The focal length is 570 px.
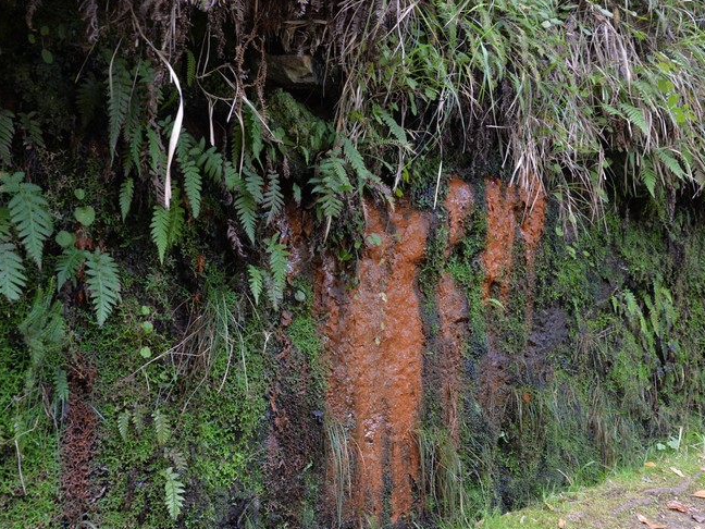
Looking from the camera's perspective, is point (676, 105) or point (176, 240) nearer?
point (176, 240)

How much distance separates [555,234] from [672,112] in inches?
50.2

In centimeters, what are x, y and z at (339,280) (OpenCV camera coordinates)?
(-6, 8, 282)

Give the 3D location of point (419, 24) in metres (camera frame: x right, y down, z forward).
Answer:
(0.35, -1.24, 2.92)

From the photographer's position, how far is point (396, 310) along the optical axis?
9.80 ft

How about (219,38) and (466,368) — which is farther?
(466,368)

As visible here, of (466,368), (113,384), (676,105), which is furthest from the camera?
(676,105)

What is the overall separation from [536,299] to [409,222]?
3.66 feet

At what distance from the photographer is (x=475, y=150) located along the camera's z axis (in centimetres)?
329

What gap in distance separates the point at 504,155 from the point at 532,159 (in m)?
0.17

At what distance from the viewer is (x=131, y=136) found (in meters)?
2.11

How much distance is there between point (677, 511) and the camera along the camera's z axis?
131 inches

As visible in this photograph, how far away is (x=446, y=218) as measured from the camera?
318 cm

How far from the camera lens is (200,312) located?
2457 millimetres

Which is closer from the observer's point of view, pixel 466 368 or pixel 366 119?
pixel 366 119

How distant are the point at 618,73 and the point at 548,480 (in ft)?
9.02

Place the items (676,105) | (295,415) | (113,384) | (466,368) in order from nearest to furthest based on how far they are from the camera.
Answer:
(113,384) < (295,415) < (466,368) < (676,105)

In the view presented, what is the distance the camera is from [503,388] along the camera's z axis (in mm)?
3341

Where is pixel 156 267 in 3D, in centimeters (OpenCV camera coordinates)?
(-80, 1, 237)

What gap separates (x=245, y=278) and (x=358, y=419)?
0.92m

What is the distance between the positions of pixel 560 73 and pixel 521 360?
1827mm

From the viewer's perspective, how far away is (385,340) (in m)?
2.94

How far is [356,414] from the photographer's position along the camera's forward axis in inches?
111
